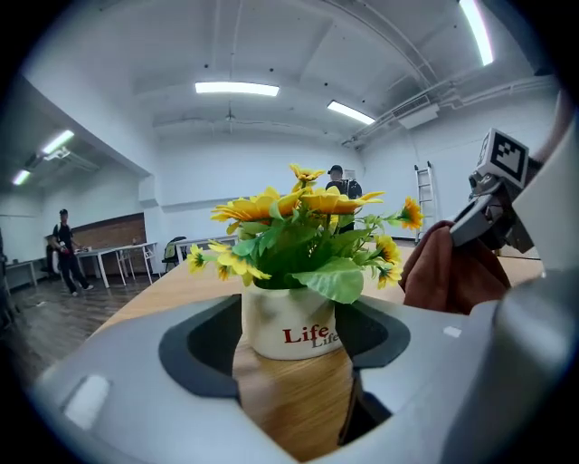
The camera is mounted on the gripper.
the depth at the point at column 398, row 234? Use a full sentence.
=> The camera depth at the point at column 398, row 234 is 3.29 m.
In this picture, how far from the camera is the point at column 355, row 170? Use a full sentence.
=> The estimated depth of the point at column 355, row 170 from the camera is 3.93 m.
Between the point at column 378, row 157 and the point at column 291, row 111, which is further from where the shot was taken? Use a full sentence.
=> Of the point at column 291, row 111 and the point at column 378, row 157, the one sitting further away is the point at column 378, row 157.
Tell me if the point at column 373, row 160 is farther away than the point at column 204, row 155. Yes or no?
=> Yes.
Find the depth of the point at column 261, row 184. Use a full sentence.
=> The distance between the lens and the point at column 261, row 184 is 2.98 m.
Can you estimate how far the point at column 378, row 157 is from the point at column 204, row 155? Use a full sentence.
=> distance from the point at column 204, row 155 to the point at column 378, row 157 is roughly 4.65 m
